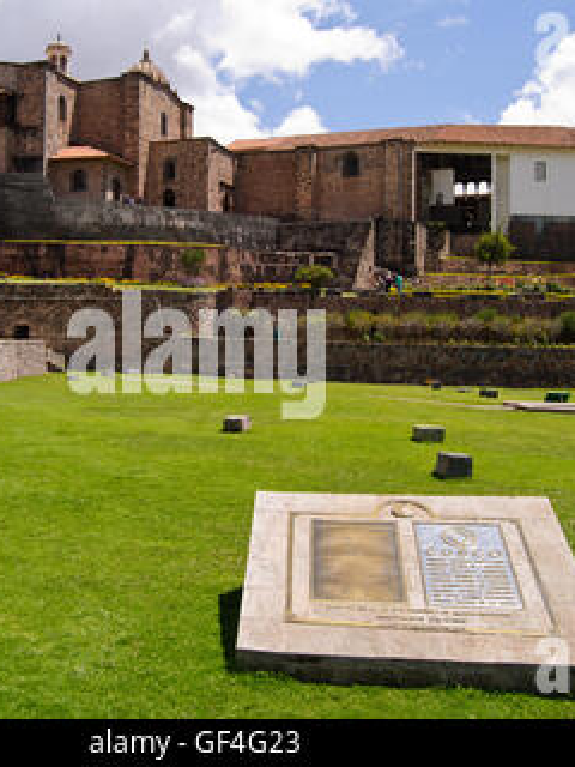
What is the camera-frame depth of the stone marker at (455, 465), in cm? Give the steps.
Edges: (434, 465), (472, 465)
Actual size across the view ≈ 42.0 cm
Size in the image = 472 − 434 = 38 px
Focal length ≈ 850 px
Depth = focal length × actual size / size in the image = 850 × 42.0 / 38 = 939.5 cm
